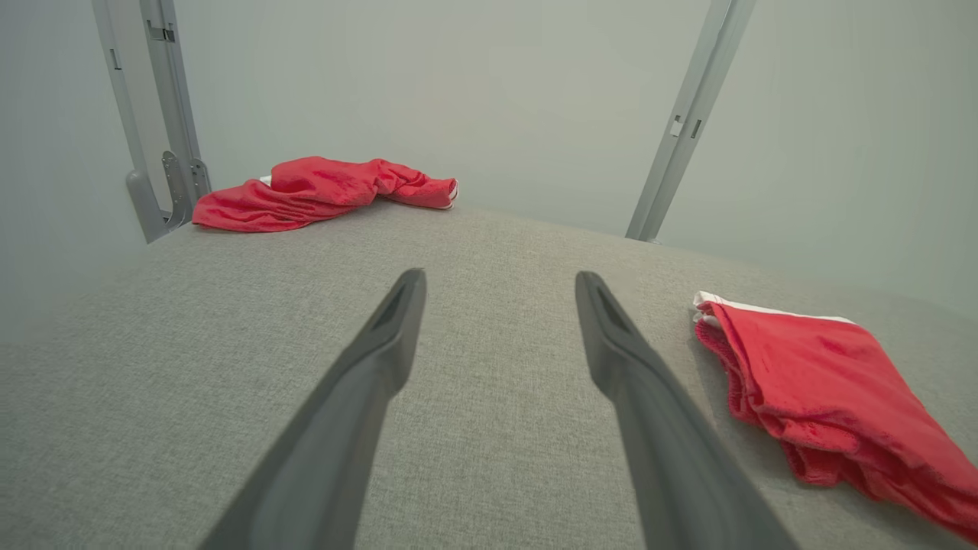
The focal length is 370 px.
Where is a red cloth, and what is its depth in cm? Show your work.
Location: (321, 188)
Opposite edges: (195, 207), (426, 176)
Size in the image = √((426 - 195)² + (207 - 176)²) = 233 px
True size ≈ 26.0 cm
Depth = focal length × true size / size in the image = 370 × 26.0 / 233 = 41.3 cm
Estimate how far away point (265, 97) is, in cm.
73.2
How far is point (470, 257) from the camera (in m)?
0.369
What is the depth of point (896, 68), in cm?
61.6
